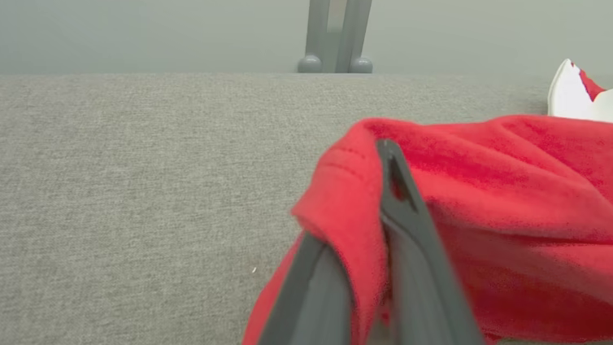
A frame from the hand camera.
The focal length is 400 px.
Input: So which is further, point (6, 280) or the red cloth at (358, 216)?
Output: Point (6, 280) is the more distant one.
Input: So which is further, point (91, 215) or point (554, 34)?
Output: Point (554, 34) is the more distant one.
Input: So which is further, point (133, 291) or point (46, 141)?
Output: Point (46, 141) is the more distant one.
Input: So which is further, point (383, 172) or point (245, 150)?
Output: Point (245, 150) is the more distant one.
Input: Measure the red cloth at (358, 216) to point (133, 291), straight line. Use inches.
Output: About 5.4 inches apart.
